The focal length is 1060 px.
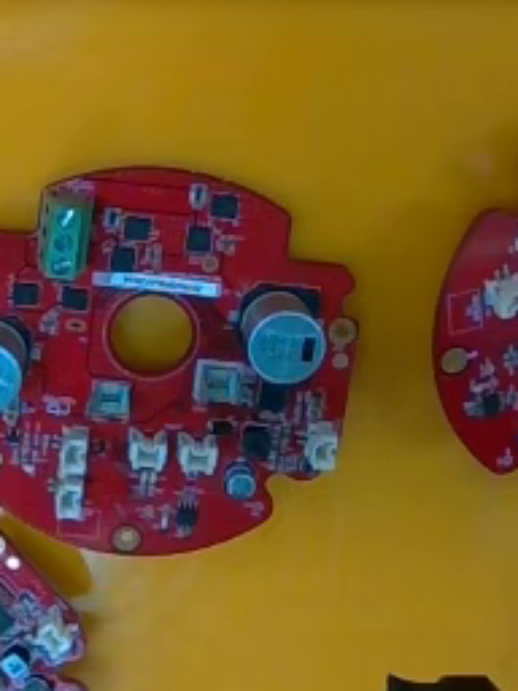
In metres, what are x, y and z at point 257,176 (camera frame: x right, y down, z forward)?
(0.000, -0.036, 0.227)

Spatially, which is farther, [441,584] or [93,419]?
[441,584]

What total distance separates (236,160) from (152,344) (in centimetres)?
4.6

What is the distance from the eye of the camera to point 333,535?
0.28 meters

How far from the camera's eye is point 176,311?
237mm

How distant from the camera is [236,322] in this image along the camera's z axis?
0.24 m

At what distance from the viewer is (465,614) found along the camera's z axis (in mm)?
293

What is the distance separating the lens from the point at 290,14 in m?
0.21

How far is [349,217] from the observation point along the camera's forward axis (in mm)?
234

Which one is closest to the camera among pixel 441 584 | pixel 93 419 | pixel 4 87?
pixel 4 87

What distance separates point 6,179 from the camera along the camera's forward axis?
0.728 feet

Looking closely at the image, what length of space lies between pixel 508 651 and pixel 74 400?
141mm

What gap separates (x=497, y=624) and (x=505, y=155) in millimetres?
131

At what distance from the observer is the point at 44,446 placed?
241 mm

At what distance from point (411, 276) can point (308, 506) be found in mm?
65

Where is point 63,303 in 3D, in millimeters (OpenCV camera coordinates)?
(-43, -9, 230)

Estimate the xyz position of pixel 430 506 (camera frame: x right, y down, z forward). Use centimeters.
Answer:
(4.2, 3.9, 27.4)

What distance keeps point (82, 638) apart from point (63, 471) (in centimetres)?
5.6

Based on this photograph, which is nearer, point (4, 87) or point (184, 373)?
point (4, 87)

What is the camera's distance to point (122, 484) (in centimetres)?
24.7

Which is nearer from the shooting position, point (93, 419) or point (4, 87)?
point (4, 87)

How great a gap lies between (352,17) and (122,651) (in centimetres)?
17.4

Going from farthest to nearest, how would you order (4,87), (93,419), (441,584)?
1. (441,584)
2. (93,419)
3. (4,87)
